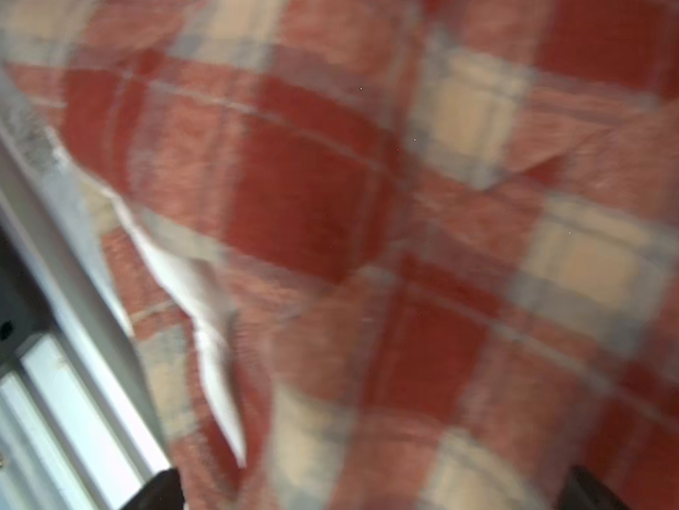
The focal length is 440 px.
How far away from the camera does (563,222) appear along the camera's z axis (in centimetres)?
13.0

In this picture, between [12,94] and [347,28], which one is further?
[12,94]

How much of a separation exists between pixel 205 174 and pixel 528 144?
0.093 metres

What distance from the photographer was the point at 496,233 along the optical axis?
5.31 inches

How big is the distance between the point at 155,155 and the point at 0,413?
19.2cm

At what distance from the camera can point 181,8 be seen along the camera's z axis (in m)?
0.136

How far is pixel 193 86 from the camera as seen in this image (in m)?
0.123

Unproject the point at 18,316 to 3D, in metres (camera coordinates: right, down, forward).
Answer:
(-0.154, 0.027, 0.225)

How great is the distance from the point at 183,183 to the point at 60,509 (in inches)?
7.67

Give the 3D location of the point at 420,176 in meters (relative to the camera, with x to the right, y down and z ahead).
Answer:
(0.025, -0.023, 0.136)

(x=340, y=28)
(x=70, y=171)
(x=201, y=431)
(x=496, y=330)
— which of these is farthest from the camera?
(x=70, y=171)

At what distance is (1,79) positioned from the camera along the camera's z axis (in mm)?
234

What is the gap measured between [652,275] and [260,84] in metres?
0.123

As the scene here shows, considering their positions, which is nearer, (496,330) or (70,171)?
(496,330)

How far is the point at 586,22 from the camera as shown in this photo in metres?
0.121

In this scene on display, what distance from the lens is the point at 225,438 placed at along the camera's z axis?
195mm

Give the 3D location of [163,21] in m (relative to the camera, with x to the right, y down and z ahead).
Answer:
(-0.053, -0.066, 0.137)

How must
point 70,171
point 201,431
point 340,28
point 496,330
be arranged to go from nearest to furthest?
point 340,28, point 496,330, point 201,431, point 70,171

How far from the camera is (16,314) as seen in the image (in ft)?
0.739

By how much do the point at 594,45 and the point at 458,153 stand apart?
47 mm

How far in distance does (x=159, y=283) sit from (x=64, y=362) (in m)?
0.072

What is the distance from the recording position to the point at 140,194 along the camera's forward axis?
132mm

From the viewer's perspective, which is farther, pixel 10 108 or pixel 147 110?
pixel 10 108
